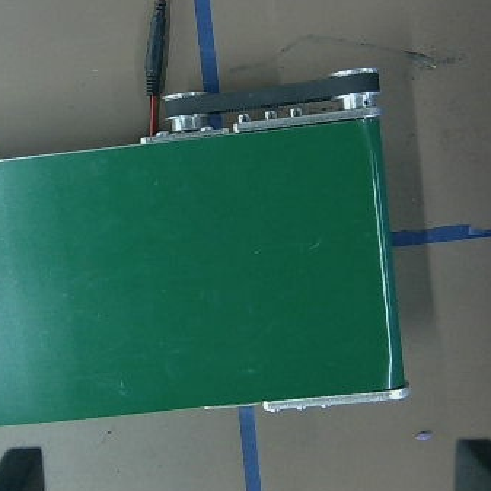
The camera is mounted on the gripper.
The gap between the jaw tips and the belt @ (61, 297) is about 24.0 cm.
